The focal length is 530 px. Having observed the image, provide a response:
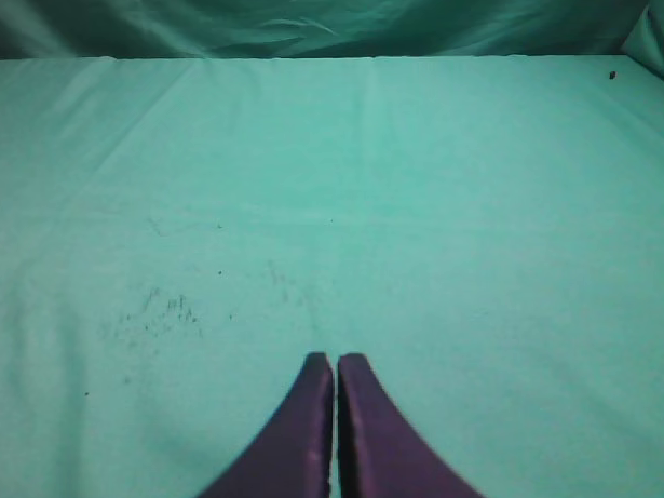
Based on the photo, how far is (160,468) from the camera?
0.255 metres

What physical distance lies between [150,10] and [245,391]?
2.019ft

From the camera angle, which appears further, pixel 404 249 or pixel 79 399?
pixel 404 249

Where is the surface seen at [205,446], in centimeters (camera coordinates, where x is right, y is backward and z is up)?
(-6.1, -26.3, -9.6)

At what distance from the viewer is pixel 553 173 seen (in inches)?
17.18

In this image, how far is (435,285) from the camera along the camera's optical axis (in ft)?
1.121

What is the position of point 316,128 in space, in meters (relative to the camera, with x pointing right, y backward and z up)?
(-0.015, -0.524, 0.120)

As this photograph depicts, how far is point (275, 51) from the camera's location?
71.9 cm

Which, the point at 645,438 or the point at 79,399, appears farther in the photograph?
the point at 79,399

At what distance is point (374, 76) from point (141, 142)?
0.898 feet

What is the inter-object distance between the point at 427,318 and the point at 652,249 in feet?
0.549

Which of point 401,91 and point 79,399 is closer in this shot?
point 79,399

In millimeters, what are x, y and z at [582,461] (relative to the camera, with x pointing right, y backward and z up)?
(115, -247, -97)

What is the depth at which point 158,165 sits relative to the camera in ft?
1.582

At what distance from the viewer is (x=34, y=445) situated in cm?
26.8

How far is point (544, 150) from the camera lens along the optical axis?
18.37 inches

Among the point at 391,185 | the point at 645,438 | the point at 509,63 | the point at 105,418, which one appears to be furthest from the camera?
the point at 509,63

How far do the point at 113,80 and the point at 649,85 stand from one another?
61.5cm

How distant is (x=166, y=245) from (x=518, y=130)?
1.096ft

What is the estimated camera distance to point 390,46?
688 mm

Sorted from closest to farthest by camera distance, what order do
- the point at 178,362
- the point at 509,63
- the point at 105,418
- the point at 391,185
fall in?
the point at 105,418 → the point at 178,362 → the point at 391,185 → the point at 509,63

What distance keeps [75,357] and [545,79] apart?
0.534 meters

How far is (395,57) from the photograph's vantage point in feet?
2.174
